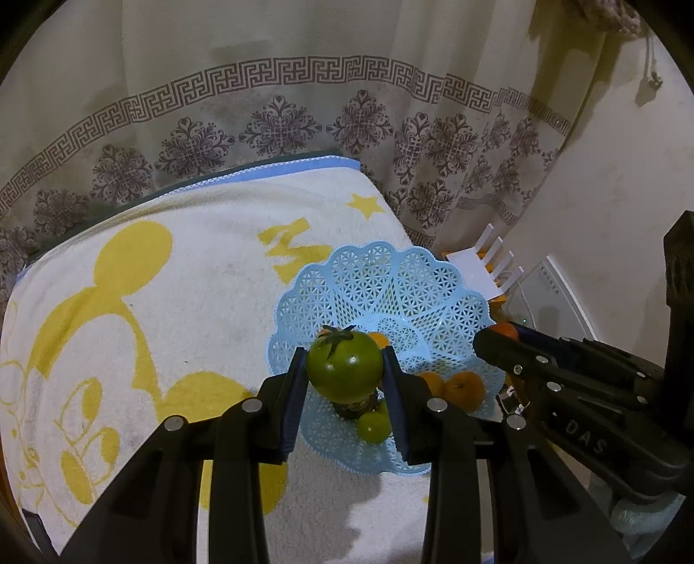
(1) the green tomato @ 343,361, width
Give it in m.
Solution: Roughly 0.032 m
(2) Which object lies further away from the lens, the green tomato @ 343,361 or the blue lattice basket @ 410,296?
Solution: The blue lattice basket
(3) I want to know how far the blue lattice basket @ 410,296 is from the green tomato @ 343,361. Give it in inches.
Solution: Roughly 7.7 in
